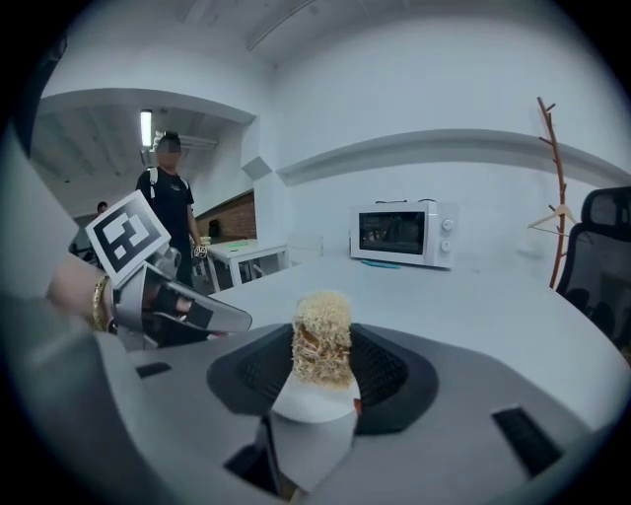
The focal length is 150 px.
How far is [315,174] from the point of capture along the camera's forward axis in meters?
1.280

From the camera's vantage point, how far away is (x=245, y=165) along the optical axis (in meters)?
1.397

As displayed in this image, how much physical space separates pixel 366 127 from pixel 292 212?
103.1 centimetres

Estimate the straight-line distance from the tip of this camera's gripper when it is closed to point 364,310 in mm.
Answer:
223

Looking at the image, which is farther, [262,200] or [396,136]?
[262,200]

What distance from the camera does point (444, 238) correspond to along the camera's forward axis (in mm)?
432

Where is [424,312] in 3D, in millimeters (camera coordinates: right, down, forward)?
(216, 124, 256)

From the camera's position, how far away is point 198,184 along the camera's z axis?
3.328 m

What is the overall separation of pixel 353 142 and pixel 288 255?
1.000m

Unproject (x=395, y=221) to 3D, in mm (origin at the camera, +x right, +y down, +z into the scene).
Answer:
(299, -118, 536)

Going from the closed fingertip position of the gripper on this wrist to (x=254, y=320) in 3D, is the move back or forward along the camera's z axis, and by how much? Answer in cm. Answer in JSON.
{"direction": "forward", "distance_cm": 16.3}

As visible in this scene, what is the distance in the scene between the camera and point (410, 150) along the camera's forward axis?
79.5 centimetres

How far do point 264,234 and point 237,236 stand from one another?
4.137 feet

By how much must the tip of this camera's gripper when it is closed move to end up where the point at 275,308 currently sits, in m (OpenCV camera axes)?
(-0.089, 0.072, 0.206)

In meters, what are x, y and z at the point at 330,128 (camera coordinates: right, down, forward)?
(0.091, -0.947, 0.953)

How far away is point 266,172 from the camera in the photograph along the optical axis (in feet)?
4.641

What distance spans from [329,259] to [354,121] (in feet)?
3.236

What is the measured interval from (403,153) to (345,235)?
746mm

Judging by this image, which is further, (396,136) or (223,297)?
(396,136)

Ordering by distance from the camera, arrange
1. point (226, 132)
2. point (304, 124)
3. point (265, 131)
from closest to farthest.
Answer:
point (304, 124)
point (265, 131)
point (226, 132)

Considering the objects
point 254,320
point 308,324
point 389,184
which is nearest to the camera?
point 308,324

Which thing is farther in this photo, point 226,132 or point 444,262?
point 226,132

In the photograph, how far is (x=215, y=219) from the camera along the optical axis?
3060 mm

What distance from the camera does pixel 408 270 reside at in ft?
1.643

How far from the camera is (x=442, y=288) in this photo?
13.34 inches

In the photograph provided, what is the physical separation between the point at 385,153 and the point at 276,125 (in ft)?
3.833

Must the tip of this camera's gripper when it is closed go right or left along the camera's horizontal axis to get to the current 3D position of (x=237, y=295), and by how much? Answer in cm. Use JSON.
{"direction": "left", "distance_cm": 21.8}
